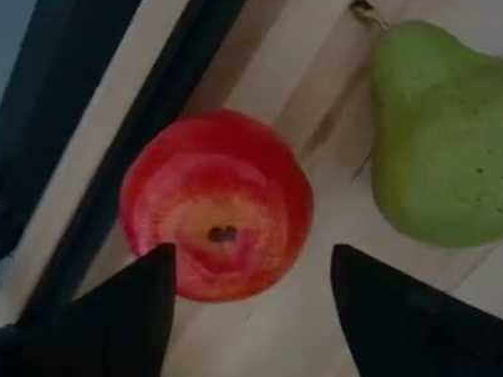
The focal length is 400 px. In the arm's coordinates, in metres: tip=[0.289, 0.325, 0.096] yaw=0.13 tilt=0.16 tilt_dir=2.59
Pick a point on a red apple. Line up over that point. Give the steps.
Red apple: at (217, 193)
Where the gripper would land: (264, 231)
Gap right in the picture ≈ -0.015 m
Gap up in the picture ≈ 0.013 m
Picture right, in the arm's axes = (cos(yaw), sin(yaw)) = (cos(0.13), sin(0.13)) = (0.992, 0.130)
Picture up, in the arm's axes = (-sin(yaw), cos(yaw)) = (-0.130, 0.992)
Move = gap right * picture right + gap up * picture up = -0.015 * (0.992, 0.130) + 0.013 * (-0.130, 0.992) = (-0.017, 0.011) m
Goal = tip + move = (0.289, 0.325) + (-0.017, 0.011) = (0.272, 0.336) m
Distance to move = sqrt((-0.017)^2 + 0.011^2) = 0.02025 m
Lined up before moving (within 0.02 m)? 0.02025 >= 0.02, so no
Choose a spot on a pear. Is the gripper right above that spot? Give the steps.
Pear: at (486, 142)
Where the gripper would land: (264, 231)
Gap right in the picture ≈ 0.070 m
Gap up in the picture ≈ 0.029 m
Picture right, in the arm's axes = (cos(yaw), sin(yaw)) = (cos(0.13), sin(0.13)) = (0.992, 0.130)
Picture up, in the arm's axes = (-sin(yaw), cos(yaw)) = (-0.130, 0.992)
Move = gap right * picture right + gap up * picture up = 0.070 * (0.992, 0.130) + 0.029 * (-0.130, 0.992) = (0.066, 0.038) m
Goal = tip + move = (0.289, 0.325) + (0.066, 0.038) = (0.355, 0.363) m
Distance to move = sqrt(0.066^2 + 0.038^2) = 0.076 m
Lined up (within 0.02 m)? 0.076 >= 0.02, so no
